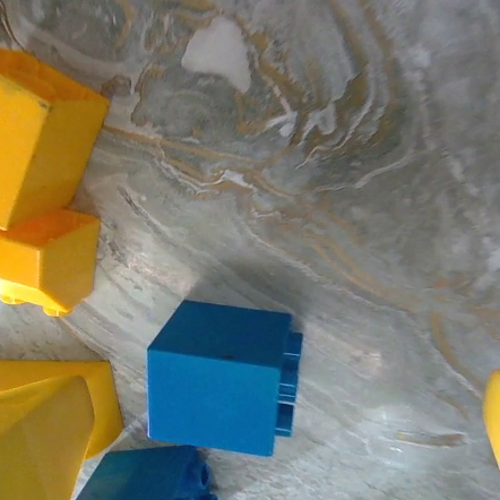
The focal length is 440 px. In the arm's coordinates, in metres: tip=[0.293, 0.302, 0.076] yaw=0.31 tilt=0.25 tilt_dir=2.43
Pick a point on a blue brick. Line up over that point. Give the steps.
Blue brick: pixel (222, 361)
Where the gripper would land: (308, 297)
Error right in the picture ≈ -0.021 m
Error up in the picture ≈ -0.008 m
Picture right, in the arm's axes = (cos(yaw), sin(yaw)) = (cos(0.31), sin(0.31)) = (0.952, 0.305)
Picture up, in the arm's axes = (-sin(yaw), cos(yaw)) = (-0.305, 0.952)
Move = error right × picture right + error up × picture up = -0.021 × (0.952, 0.305) + (-0.008) × (-0.305, 0.952) = (-0.018, -0.014) m
Target = tip + move = (0.293, 0.302) + (-0.018, -0.014) = (0.275, 0.288) m
Distance to move = √((-0.018)² + (-0.014)²) = 0.023 m
Lined up before the move (within 0.02 m)? 0.023 ≥ 0.02, so no
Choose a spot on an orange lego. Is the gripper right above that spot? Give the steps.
Orange lego: pixel (39, 263)
Where the gripper would land: (308, 297)
Error right in the picture ≈ -0.071 m
Error up in the picture ≈ 0.021 m
Picture right, in the arm's axes = (cos(yaw), sin(yaw)) = (cos(0.31), sin(0.31)) = (0.952, 0.305)
Picture up, in the arm's axes = (-sin(yaw), cos(yaw)) = (-0.305, 0.952)
Move = error right × picture right + error up × picture up = -0.071 × (0.952, 0.305) + 0.021 × (-0.305, 0.952) = (-0.074, -0.002) m
Target = tip + move = (0.293, 0.302) + (-0.074, -0.002) = (0.219, 0.300) m
Distance to move = √((-0.074)² + (-0.002)²) = 0.074 m
Lined up (within 0.02 m)? 0.074 ≥ 0.02, so no
